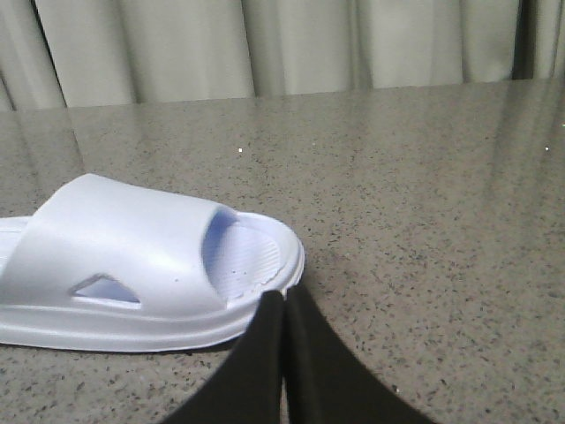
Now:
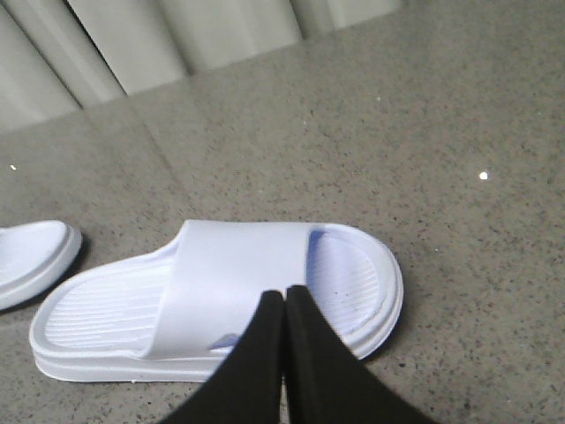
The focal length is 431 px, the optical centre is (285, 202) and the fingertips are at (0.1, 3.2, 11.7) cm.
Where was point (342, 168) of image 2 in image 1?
[267, 187]
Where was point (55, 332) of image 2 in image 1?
out of view
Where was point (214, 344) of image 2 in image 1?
[79, 288]
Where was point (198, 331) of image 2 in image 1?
[61, 264]
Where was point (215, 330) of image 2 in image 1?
[83, 268]
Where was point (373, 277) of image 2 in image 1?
[275, 257]
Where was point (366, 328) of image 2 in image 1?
[256, 293]
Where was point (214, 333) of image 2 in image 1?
[81, 270]
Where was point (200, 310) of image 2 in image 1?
[71, 242]
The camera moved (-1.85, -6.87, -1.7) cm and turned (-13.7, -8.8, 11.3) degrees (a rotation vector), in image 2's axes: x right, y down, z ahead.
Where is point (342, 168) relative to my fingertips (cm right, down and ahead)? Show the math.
Match in image 1: (267, 187)
Lens distortion: small
With the camera's turn undone = (267, 187) rotated by (13.7, 8.8, -11.3) degrees = (321, 78)
Shift in y = 78 - 168 = -90 px
Pixels from centre = 78 - 202 = -124 px
Depth = (focal length * move down - pixels from centre * move ahead) / shift = (431 * (-6.87) - (-124) * (-1.7)) / (-90) = (-2960.97 - 210.8) / (-90) = -3171.77 / (-90) = 35.2 cm
Right of the camera = (x - centre x) * depth / focal length = (342 - 285) * 35.2 / 431 = 4.7 cm
Down from the camera = (y - centre y) * depth / focal length = (168 - 202) * 35.2 / 431 = -2.8 cm
From the fingertips = (right, down, depth) - fingertips = (4.7, -2.8, 35.2) - (0.1, 3.2, 11.7) = (4.6, -6.0, 23.5) cm
Between the fingers? no
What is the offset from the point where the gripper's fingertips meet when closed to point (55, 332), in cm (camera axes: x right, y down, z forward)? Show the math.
Match in image 1: out of view, so can't triangulate
Depth by eye: about 28.5 cm
Right of the camera = (x - centre x) * depth / focal length = (55 - 285) * 28.5 / 431 = -15.2 cm
Down from the camera = (y - centre y) * depth / focal length = (332 - 202) * 28.5 / 431 = 8.6 cm
From the fingertips = (right, down, depth) - fingertips = (-15.2, 8.6, 28.5) - (0.1, 3.2, 11.7) = (-15.3, 5.4, 16.8) cm
Between the fingers? no
